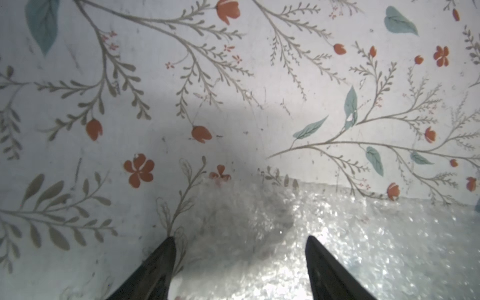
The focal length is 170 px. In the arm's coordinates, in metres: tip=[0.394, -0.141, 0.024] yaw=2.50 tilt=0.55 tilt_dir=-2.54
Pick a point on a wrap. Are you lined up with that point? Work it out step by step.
Wrap: pixel (376, 246)
Going straight down, the gripper lands at: (236, 236)
Error right in the image: about 0.103 m
Error up in the image: about -0.016 m
Image right, in the arm's axes = (cos(yaw), sin(yaw)) = (cos(2.50), sin(2.50)) = (-0.801, 0.598)
Image up, in the arm's axes = (-sin(yaw), cos(yaw)) = (-0.598, -0.801)
Move = error right * image right + error up * image up = 0.103 * (-0.801, 0.598) + (-0.016) * (-0.598, -0.801) = (-0.073, 0.074) m
Target = tip + move = (0.394, -0.141) + (-0.073, 0.074) = (0.321, -0.067) m
Distance to move = sqrt((-0.073)^2 + 0.074^2) = 0.104 m
Lined up (within 0.02 m)? 0.104 >= 0.02, so no
